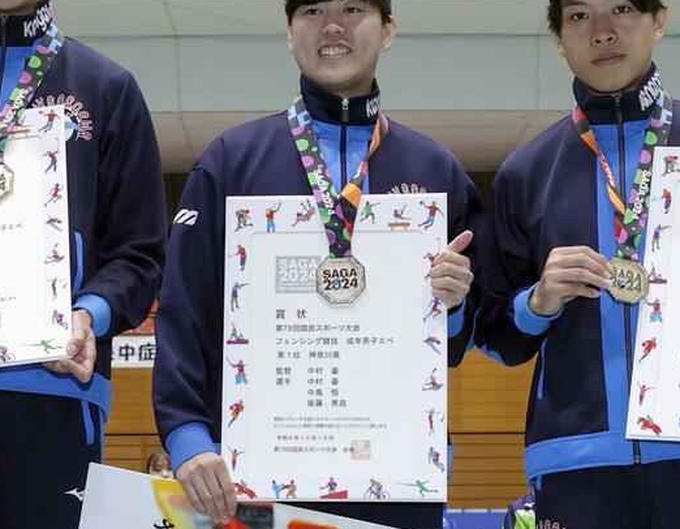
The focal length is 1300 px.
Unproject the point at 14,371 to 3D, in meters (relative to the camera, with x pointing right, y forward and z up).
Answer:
(-0.58, 2.29, -0.19)

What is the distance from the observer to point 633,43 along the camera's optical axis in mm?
2539

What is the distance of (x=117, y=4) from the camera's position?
11.7 meters

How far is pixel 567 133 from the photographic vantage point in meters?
2.63

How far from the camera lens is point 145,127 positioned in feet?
8.36

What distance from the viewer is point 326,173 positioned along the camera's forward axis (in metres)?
2.43

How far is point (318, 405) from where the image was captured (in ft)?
7.50

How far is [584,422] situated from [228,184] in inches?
31.7

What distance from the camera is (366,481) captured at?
7.37 ft

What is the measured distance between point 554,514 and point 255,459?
57 centimetres

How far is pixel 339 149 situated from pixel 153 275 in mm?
434

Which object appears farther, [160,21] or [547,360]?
[160,21]

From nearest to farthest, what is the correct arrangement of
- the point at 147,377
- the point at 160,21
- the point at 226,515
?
the point at 226,515, the point at 160,21, the point at 147,377

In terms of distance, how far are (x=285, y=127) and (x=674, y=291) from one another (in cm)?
81

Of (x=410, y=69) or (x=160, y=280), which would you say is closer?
(x=160, y=280)

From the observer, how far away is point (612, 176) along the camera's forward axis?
2490 mm

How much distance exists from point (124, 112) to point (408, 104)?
412 inches

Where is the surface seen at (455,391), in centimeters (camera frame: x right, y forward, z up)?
(143, 1607, -158)

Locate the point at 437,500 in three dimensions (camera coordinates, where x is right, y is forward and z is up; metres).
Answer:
(0.17, 2.27, -0.41)

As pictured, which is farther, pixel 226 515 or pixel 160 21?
pixel 160 21

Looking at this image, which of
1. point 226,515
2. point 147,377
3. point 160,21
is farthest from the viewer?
point 147,377

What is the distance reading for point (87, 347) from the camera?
7.44 feet

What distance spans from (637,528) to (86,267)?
3.68 feet
